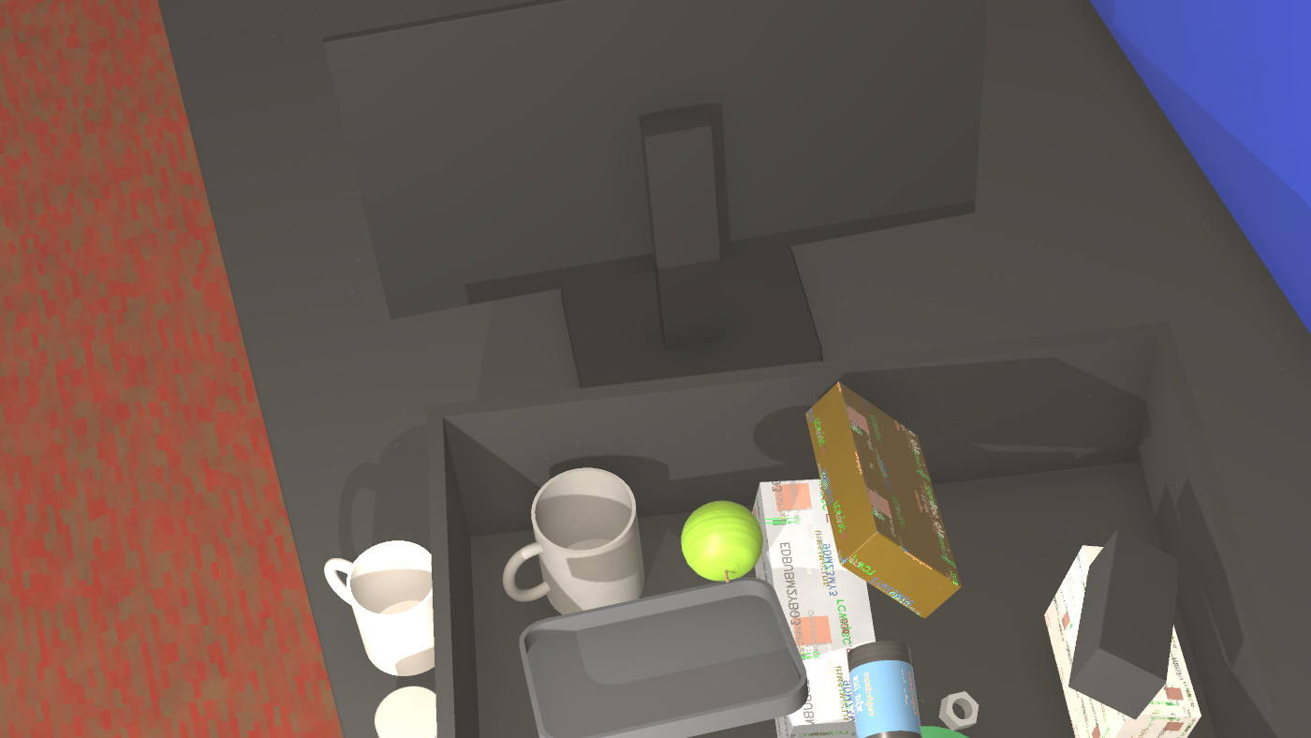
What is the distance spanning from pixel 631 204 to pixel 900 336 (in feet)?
0.954

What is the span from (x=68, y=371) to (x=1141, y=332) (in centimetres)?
175.9

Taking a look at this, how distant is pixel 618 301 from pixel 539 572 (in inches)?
11.81

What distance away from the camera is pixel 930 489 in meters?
1.762

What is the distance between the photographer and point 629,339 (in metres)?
2.042

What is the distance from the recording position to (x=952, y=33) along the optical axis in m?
1.833

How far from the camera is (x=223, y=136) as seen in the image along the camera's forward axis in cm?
226.0

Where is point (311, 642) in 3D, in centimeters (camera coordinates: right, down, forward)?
(-42.5, 33.9, 278.3)

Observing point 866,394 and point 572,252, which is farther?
point 572,252

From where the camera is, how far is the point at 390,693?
175.9 centimetres

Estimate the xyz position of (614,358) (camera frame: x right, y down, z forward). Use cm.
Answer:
(-3.7, -1.0, 202.9)

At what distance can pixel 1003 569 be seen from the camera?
6.121ft

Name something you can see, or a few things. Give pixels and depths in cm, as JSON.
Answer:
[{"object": "tray", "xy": [665, 664], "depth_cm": 166.9}, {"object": "nut", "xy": [966, 706], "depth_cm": 175.1}]

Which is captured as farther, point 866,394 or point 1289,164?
point 1289,164

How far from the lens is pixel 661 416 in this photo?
71.62 inches

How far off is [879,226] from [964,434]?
0.226 meters

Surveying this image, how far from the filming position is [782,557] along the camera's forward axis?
1.735 m
